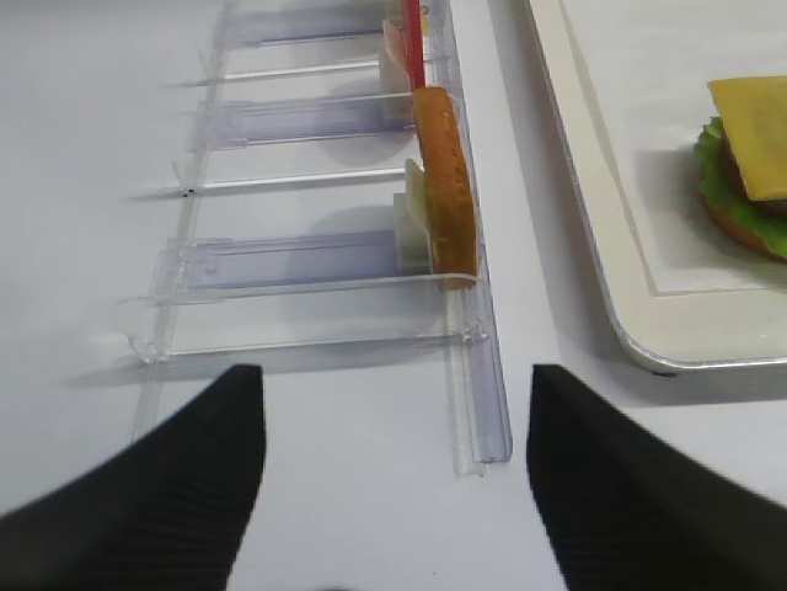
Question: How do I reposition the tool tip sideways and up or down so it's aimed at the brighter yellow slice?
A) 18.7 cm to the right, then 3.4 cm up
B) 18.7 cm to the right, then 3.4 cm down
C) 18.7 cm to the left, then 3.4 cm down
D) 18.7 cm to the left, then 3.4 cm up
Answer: A

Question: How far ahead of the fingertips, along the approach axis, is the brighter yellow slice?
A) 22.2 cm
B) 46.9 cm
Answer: A

